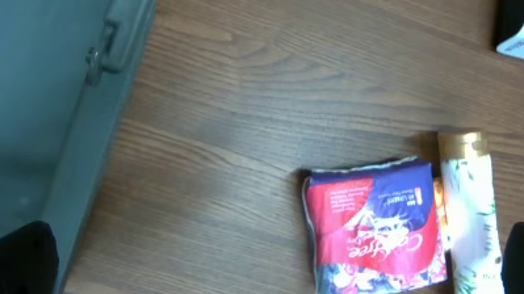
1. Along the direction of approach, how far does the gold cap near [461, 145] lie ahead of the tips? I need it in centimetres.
30.3 cm.
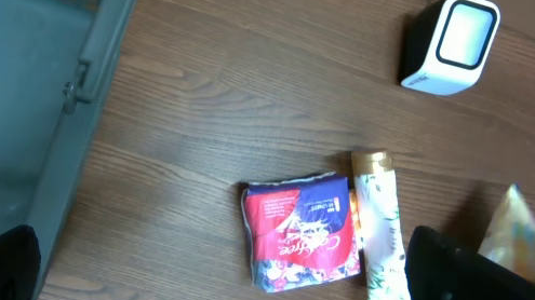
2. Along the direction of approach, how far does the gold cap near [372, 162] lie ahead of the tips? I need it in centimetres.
30.3 cm.
